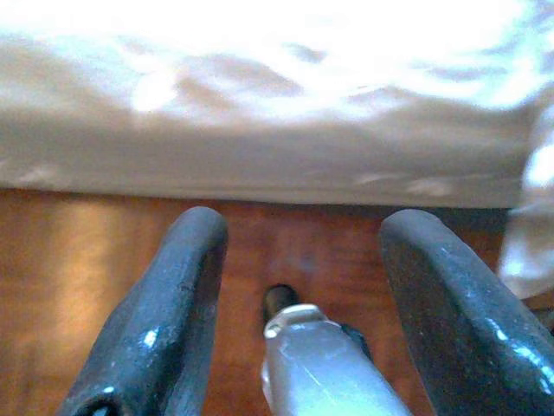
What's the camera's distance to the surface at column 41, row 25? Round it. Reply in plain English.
Estimated at 24 centimeters.
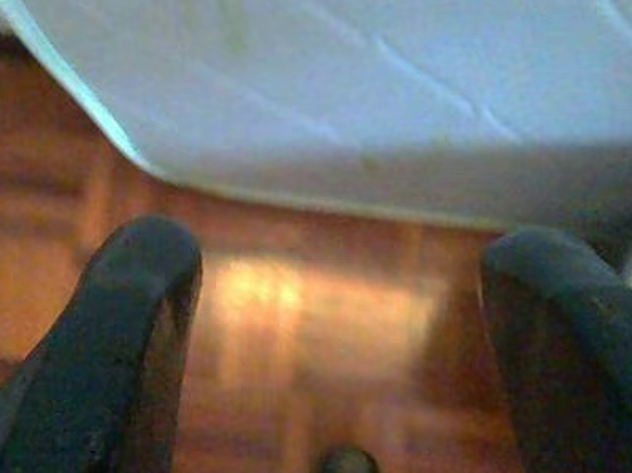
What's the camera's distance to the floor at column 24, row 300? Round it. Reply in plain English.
Estimated at 67 centimeters.
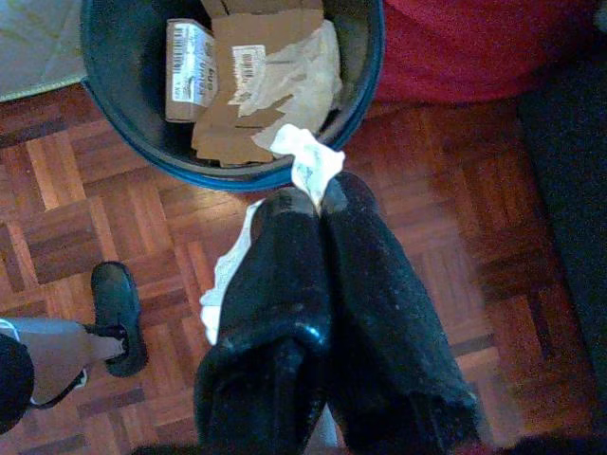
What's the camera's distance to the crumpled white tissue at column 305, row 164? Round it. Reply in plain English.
Estimated at 10 centimeters.
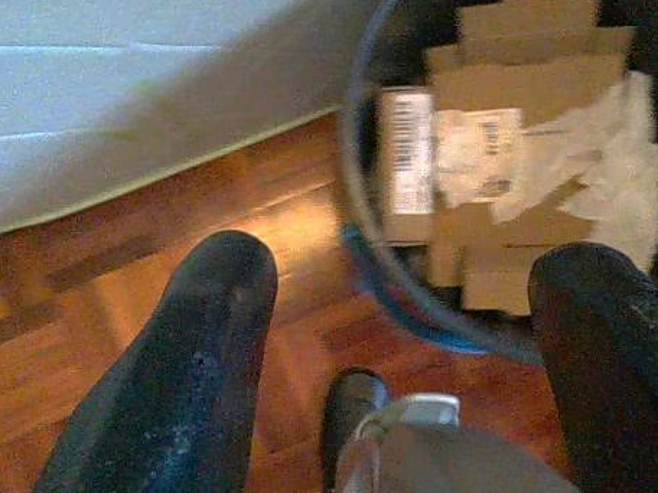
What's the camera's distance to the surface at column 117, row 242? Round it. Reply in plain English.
Estimated at 62 centimeters.
